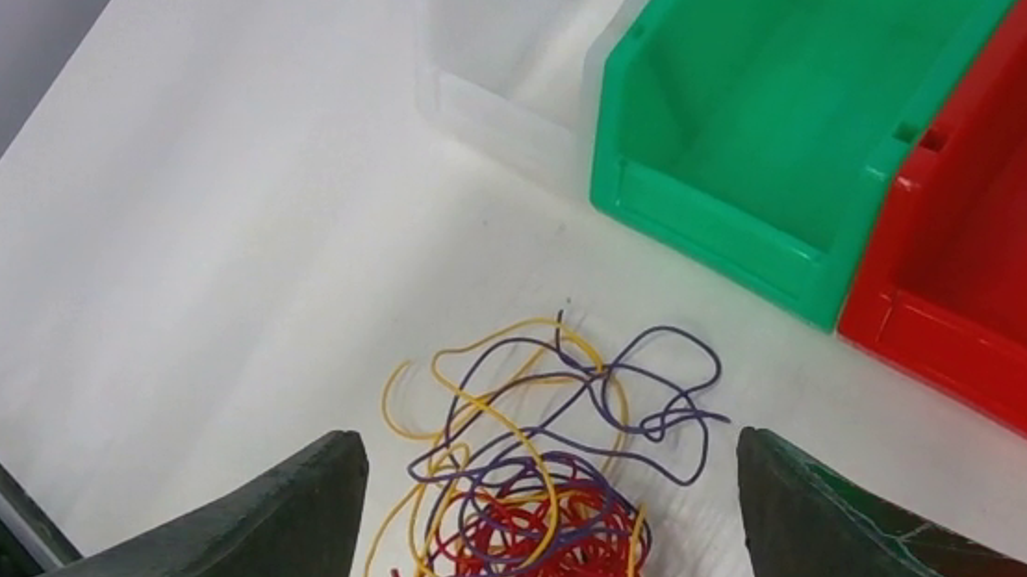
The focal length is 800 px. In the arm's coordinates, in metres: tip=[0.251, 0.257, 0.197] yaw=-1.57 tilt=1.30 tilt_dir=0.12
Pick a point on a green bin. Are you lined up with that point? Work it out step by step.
Green bin: at (796, 52)
Where the gripper would land if lowered straight down: (736, 565)
Error right in the image ≈ 0.049 m
Error up in the image ≈ 0.228 m
Image right, in the arm's axes = (cos(yaw), sin(yaw)) = (cos(-1.57), sin(-1.57)) = (0.001, -1.000)
Image up, in the arm's axes = (-sin(yaw), cos(yaw)) = (1.000, 0.001)
Move = error right · image right + error up · image up = 0.049 · (0.001, -1.000) + 0.228 · (1.000, 0.001) = (0.228, -0.049) m
Target = tip + move = (0.251, 0.257) + (0.228, -0.049) = (0.479, 0.208) m
Distance to move = √(0.228² + (-0.049)²) = 0.233 m
Lined up (within 0.02 m)? 0.233 ≥ 0.02, so no
